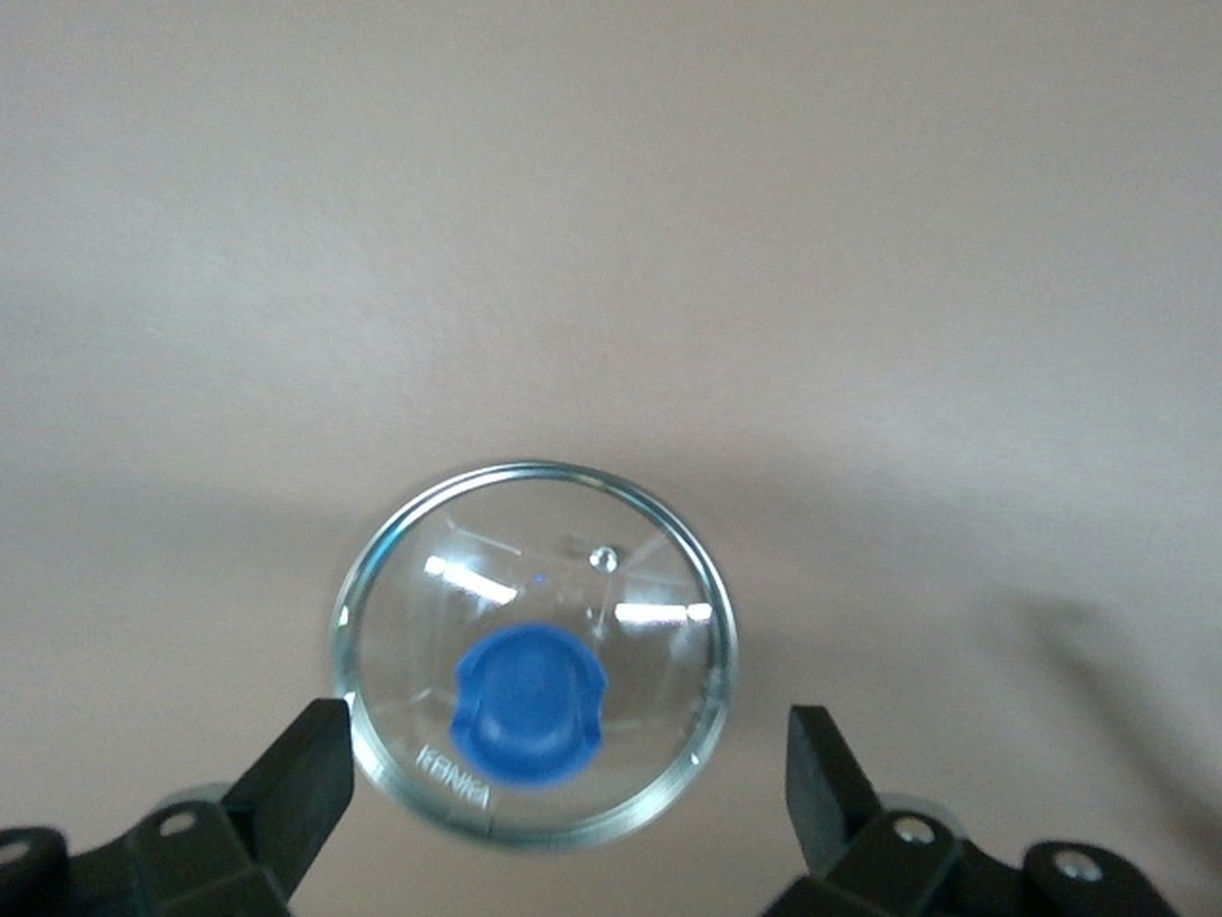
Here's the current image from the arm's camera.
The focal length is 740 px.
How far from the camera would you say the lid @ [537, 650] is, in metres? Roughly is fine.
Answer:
about 0.27 m
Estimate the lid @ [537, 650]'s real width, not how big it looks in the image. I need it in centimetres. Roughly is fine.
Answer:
about 18 cm
